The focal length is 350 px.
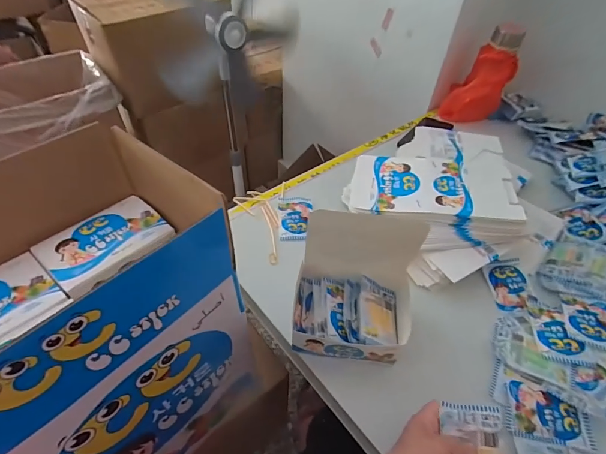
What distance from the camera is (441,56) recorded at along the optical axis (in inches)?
33.60

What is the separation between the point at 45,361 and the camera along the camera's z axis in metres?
0.256

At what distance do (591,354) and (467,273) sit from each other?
181mm

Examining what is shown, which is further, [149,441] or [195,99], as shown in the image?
[195,99]

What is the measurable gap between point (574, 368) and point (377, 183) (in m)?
0.379

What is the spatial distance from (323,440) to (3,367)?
43.1 cm

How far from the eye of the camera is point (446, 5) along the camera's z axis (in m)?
0.812

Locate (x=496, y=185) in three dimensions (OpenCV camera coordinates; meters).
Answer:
(0.324, -0.069, 0.602)

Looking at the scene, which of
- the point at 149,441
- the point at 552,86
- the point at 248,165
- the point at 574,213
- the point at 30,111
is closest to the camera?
the point at 149,441

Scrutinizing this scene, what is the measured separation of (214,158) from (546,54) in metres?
1.153

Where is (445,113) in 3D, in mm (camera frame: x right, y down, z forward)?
(359, -284, 915)

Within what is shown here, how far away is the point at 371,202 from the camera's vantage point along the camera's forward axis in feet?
1.914

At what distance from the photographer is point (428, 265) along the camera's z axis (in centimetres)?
55.1

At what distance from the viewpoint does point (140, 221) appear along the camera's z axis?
0.457 meters

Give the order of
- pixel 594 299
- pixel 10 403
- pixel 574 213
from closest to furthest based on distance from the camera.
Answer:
pixel 10 403 → pixel 594 299 → pixel 574 213

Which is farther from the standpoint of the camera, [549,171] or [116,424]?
[549,171]

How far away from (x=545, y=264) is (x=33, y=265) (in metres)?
0.753

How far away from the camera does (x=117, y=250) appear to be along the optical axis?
0.423 m

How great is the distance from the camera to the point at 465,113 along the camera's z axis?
88.7 cm

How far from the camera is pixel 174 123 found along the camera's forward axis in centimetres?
104.4

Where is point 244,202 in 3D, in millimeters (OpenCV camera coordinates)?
(-114, -46, 676)

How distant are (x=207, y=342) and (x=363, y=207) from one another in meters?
0.316

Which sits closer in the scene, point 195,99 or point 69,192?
point 69,192
